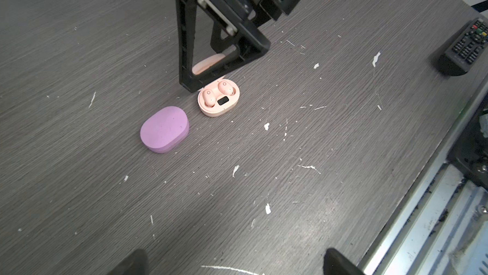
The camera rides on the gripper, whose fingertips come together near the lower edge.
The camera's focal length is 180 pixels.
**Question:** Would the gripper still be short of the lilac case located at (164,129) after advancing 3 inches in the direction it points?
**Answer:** yes

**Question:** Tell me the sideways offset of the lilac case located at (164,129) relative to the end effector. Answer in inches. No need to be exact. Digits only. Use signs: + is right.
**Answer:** -3

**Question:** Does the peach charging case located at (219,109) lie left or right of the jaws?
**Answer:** left

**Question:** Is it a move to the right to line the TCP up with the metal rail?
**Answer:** yes

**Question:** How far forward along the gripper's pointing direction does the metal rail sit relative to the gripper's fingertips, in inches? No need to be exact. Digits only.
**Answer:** 3

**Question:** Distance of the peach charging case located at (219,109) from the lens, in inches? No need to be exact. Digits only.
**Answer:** 10

